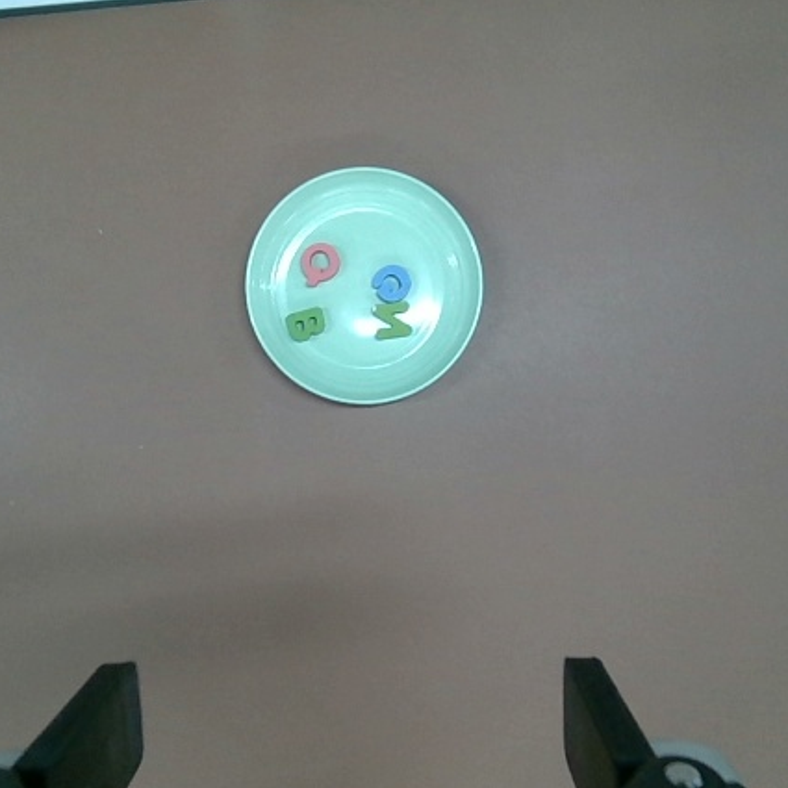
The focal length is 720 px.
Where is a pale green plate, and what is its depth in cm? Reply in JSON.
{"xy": [364, 267], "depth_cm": 61.5}
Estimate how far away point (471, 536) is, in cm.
62.2
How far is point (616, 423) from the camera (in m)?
0.622
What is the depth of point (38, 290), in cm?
62.0
